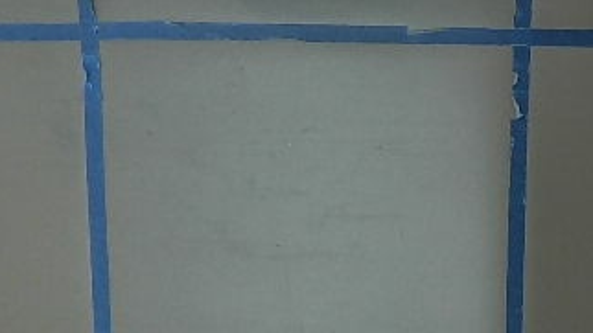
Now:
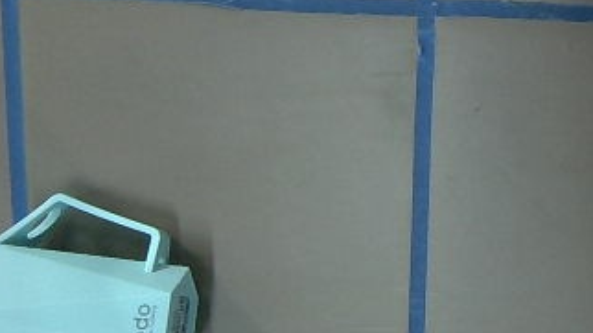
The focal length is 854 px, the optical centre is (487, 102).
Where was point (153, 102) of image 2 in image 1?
out of view
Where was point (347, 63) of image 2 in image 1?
[12, 90]
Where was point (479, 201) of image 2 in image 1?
[159, 227]
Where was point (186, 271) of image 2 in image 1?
out of view
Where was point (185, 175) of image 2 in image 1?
out of view
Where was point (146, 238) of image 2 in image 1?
out of view
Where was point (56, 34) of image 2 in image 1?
out of view
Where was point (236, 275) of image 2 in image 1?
out of view
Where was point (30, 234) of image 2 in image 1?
out of view
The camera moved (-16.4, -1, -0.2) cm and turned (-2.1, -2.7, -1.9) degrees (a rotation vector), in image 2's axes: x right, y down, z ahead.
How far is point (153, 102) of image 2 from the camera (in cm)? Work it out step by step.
Match in image 1: out of view, so can't triangulate
Depth by eye ≈ 50.4 cm
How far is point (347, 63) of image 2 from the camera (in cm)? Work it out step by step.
Match in image 1: (12, 90)
Lens distortion: small
Without the rotation = (12, 90) rotated by (2.1, 2.7, 1.9) degrees = (64, 45)
Parallax in x = 64 - 347 = -283 px
Pixels from centre = 64 - 487 = -423 px
Depth = (focal length × move right - pixels from centre × move ahead) / parallax = (854 × (-16.4) - (-423) × (-0.2)) / (-283) = (-14005.6 - 84.6) / (-283) = -14090.2 / (-283) = 49.8 cm
